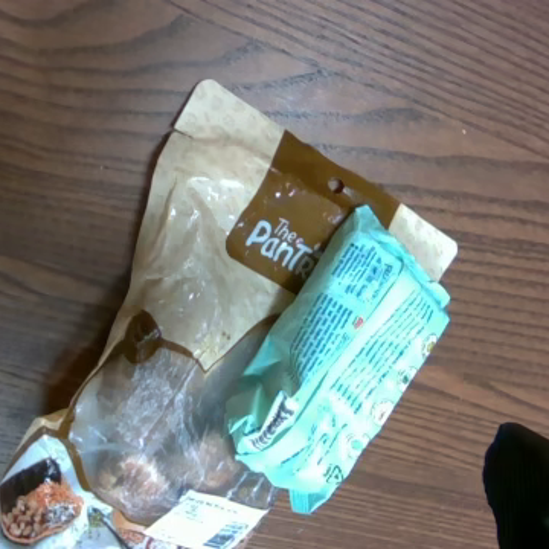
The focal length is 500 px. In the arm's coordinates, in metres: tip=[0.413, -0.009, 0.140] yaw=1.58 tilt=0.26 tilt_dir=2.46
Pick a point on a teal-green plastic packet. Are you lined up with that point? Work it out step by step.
Teal-green plastic packet: at (353, 336)
Going straight down, the gripper lands at: (173, 285)
Gap right in the image ≈ 0.076 m
Gap up in the image ≈ -0.023 m
Image right, in the arm's axes = (cos(yaw), sin(yaw)) = (cos(1.58), sin(1.58)) = (-0.009, 1.000)
Image up, in the arm's axes = (-sin(yaw), cos(yaw)) = (-1.000, -0.009)
Move = gap right × image right + gap up × image up = 0.076 × (-0.009, 1.000) + (-0.023) × (-1.000, -0.009) = (0.022, 0.076) m
Goal = tip + move = (0.413, -0.009) + (0.022, 0.076) = (0.435, 0.067) m
Length of the move = √(0.022² + 0.076²) = 0.079 m
Lined up (within 0.02 m)? 0.079 ≥ 0.02, so no
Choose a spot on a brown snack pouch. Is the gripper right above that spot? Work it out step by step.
Brown snack pouch: at (252, 197)
Going straight down, the gripper lands at: (173, 285)
Gap right in the image ≈ 0.035 m
Gap up in the image ≈ 0.035 m
Image right, in the arm's axes = (cos(yaw), sin(yaw)) = (cos(1.58), sin(1.58)) = (-0.009, 1.000)
Image up, in the arm's axes = (-sin(yaw), cos(yaw)) = (-1.000, -0.009)
Move = gap right × image right + gap up × image up = 0.035 × (-0.009, 1.000) + 0.035 × (-1.000, -0.009) = (-0.035, 0.035) m
Goal = tip + move = (0.413, -0.009) + (-0.035, 0.035) = (0.378, 0.026) m
Length of the move = √((-0.035)² + 0.035²) = 0.049 m
Lined up (within 0.02 m)? 0.049 ≥ 0.02, so no
